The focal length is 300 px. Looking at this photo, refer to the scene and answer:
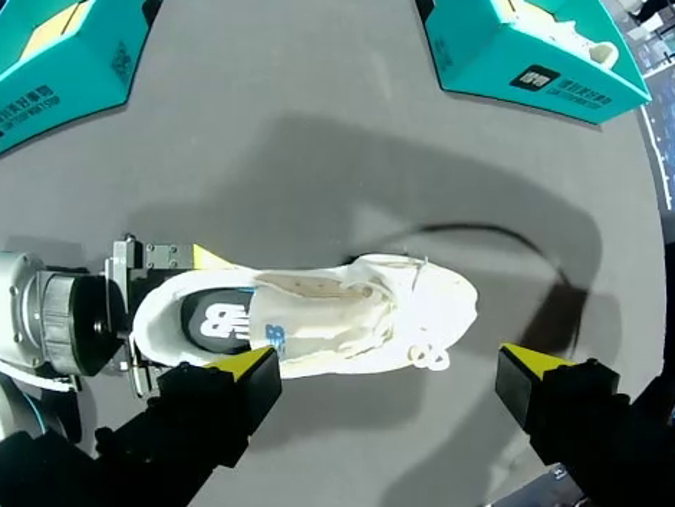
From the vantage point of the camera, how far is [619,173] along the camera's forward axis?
38.7 centimetres

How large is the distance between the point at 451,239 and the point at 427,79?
20.6cm

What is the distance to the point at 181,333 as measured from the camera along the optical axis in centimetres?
22.8

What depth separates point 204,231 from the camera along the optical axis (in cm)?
28.2

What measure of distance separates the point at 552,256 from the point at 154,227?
19.20 inches

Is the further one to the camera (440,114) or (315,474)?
(440,114)

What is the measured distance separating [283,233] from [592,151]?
52.6 cm

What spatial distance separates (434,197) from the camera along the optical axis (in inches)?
12.55

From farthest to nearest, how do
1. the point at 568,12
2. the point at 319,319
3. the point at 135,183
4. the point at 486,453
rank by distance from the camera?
1. the point at 568,12
2. the point at 486,453
3. the point at 135,183
4. the point at 319,319

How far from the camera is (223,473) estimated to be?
0.861 feet

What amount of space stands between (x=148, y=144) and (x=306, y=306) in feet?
0.832

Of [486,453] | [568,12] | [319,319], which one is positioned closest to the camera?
[319,319]

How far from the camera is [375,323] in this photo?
21.9 cm

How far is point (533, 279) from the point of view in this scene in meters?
0.333

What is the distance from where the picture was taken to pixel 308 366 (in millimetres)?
199

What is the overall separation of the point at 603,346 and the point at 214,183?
24.48 inches

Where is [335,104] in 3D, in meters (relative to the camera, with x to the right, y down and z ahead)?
(-0.007, -0.165, 0.309)

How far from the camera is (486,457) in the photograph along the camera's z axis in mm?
308

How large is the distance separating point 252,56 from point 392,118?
0.616 feet

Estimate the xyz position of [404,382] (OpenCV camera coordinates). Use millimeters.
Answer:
(68, 140, 301)

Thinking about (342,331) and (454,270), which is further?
(454,270)

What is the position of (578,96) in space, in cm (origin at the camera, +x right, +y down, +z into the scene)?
(34.4, -23.3, 29.8)

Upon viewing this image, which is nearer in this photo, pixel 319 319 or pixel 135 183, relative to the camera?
pixel 319 319
